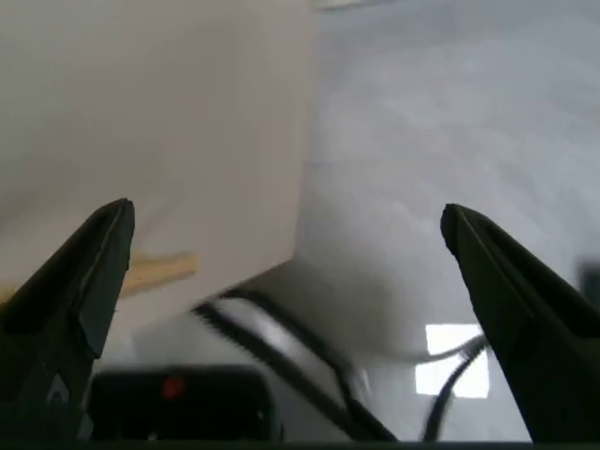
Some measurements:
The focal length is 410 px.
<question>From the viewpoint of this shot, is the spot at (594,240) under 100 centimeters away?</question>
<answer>Yes.</answer>
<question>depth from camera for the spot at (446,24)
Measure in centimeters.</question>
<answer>75.5 centimeters.</answer>
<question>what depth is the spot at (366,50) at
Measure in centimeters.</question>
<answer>77.6 centimeters.</answer>
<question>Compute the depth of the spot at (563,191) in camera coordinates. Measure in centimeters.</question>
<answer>74.7 centimeters.</answer>
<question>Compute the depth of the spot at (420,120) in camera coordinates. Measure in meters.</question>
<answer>0.780 meters.</answer>
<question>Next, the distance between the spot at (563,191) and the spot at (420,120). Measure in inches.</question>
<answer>10.6 inches.</answer>
